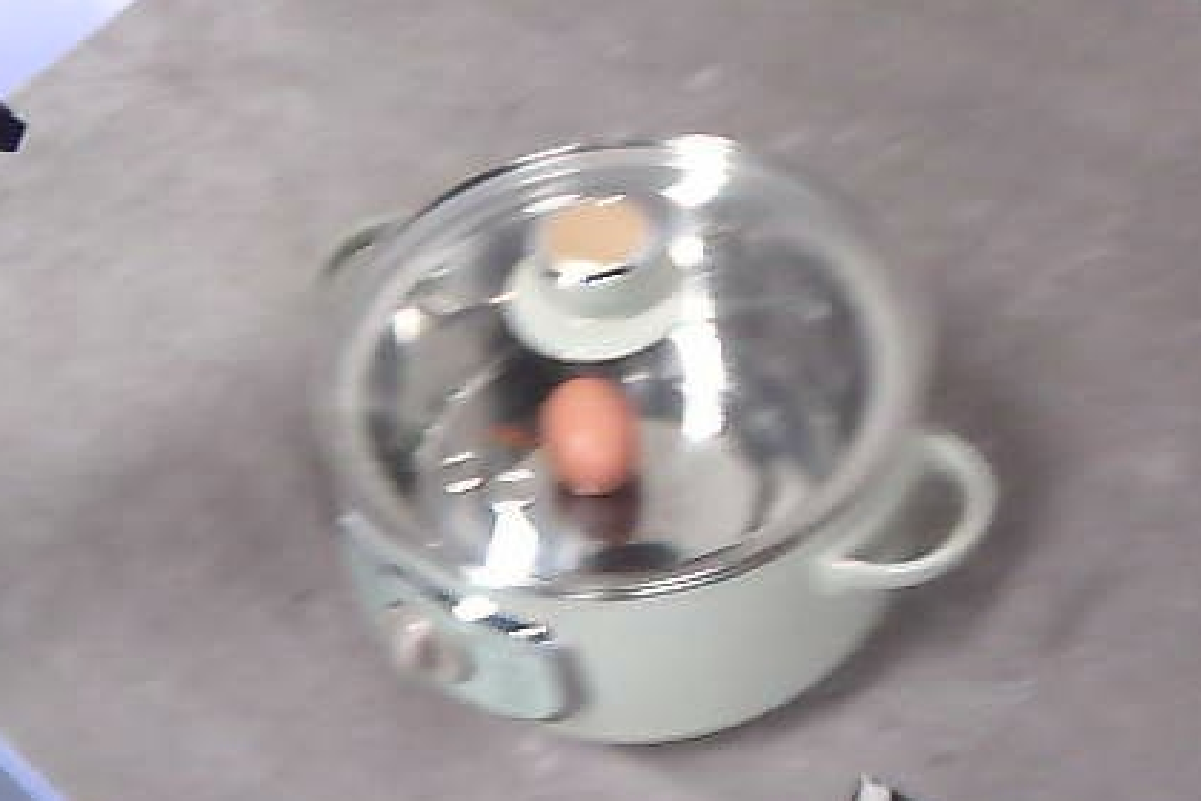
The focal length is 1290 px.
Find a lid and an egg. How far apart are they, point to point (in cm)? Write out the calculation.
Lid: pixel (724, 338), depth ≈ 57.2 cm
Egg: pixel (584, 421), depth ≈ 51.4 cm
Offset across the image ≈ 8.2 cm
Depth offset = 57.2 − 51.4 = 5.8 cm
Distance = √(offset across the image² + depth offset²) = √(8.2² + 5.8²) = 10.0 cm
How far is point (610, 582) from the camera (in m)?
0.449
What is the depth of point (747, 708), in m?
0.518
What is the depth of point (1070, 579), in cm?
56.3
